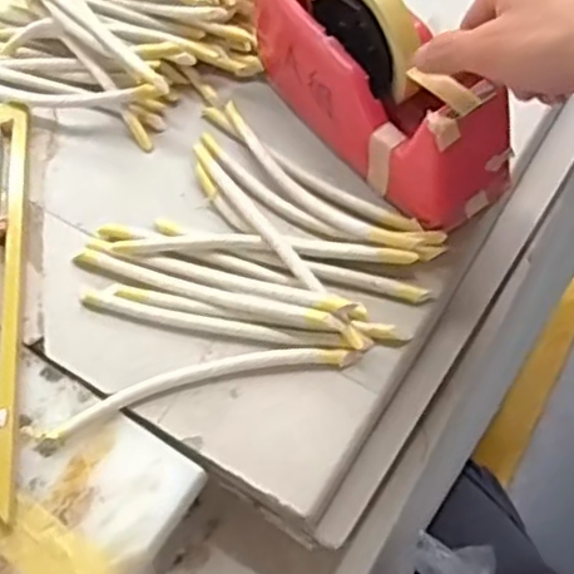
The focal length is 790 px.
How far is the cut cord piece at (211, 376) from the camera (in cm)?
46.7
